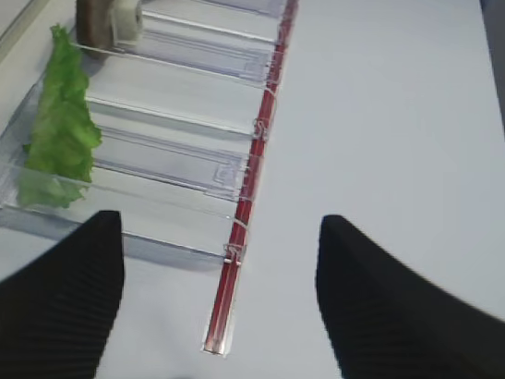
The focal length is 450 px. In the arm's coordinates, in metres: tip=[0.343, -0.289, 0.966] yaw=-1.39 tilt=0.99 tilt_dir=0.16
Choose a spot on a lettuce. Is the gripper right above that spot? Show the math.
Lettuce: pixel (58, 130)
Going straight down, the gripper lands at: (213, 357)
Gap right in the image ≈ -0.096 m
Gap up in the image ≈ 0.112 m
Image right, in the arm's axes = (cos(yaw), sin(yaw)) = (cos(-1.39), sin(-1.39)) = (0.180, -0.984)
Image up, in the arm's axes = (-sin(yaw), cos(yaw)) = (0.984, 0.180)
Move = gap right × image right + gap up × image up = -0.096 × (0.180, -0.984) + 0.112 × (0.984, 0.180) = (0.093, 0.115) m
New position = tip + move = (0.343, -0.289) + (0.093, 0.115) = (0.436, -0.174) m
Distance to move = √(0.093² + 0.115²) = 0.148 m
Lined up (within 0.02 m)? 0.148 ≥ 0.02, so no
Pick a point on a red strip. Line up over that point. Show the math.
Red strip: pixel (246, 204)
Going straight down, the gripper lands at: (213, 357)
Gap right in the image ≈ 0.022 m
Gap up in the image ≈ 0.101 m
Image right, in the arm's axes = (cos(yaw), sin(yaw)) = (cos(-1.39), sin(-1.39)) = (0.180, -0.984)
Image up, in the arm's axes = (-sin(yaw), cos(yaw)) = (0.984, 0.180)
Move = gap right × image right + gap up × image up = 0.022 × (0.180, -0.984) + 0.101 × (0.984, 0.180) = (0.103, -0.003) m
New position = tip + move = (0.343, -0.289) + (0.103, -0.003) = (0.446, -0.292) m
Distance to move = √(0.103² + (-0.003)²) = 0.103 m
Lined up before the move (within 0.02 m)? 0.103 ≥ 0.02, so no
